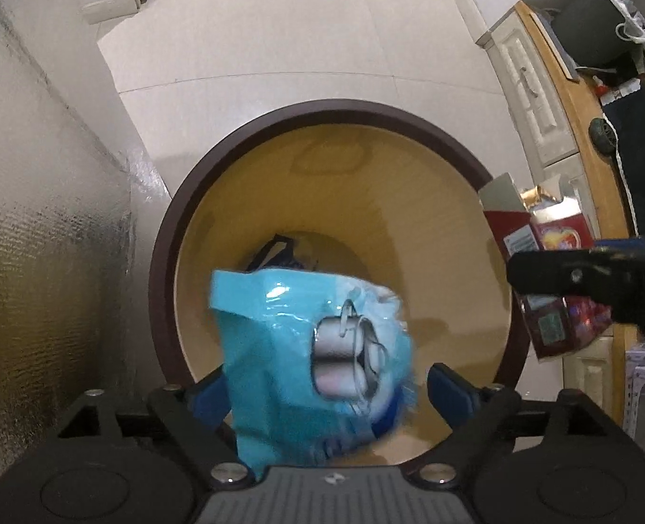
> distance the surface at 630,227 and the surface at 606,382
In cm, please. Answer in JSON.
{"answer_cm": 41.4}
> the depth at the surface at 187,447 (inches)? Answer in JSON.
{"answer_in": 2.6}
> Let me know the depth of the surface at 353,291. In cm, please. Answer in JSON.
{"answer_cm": 12.9}
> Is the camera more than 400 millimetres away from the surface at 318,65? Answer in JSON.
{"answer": true}
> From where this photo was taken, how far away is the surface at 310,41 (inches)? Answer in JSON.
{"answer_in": 31.6}
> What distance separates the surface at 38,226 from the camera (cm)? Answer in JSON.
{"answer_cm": 16.1}
